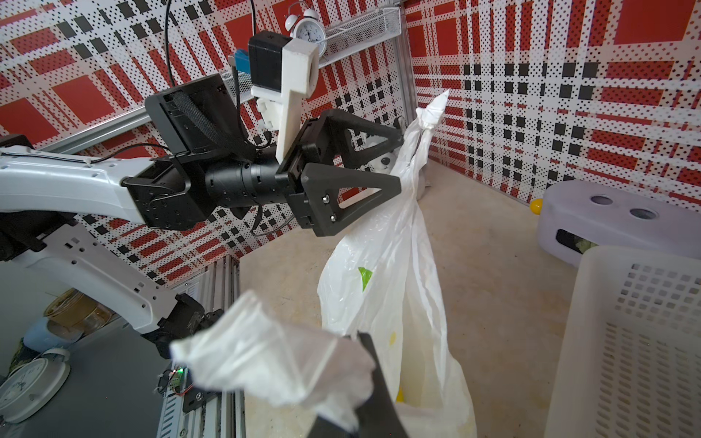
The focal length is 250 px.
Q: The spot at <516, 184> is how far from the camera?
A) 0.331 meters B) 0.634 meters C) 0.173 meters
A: B
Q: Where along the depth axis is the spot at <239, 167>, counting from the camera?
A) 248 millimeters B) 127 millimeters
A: A
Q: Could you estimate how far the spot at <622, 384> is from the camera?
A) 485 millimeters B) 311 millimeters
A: B
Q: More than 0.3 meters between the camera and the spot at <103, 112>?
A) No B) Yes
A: B
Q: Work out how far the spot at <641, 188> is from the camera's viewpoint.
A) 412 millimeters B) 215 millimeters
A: A
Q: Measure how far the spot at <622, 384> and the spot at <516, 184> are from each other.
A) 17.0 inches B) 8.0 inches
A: A
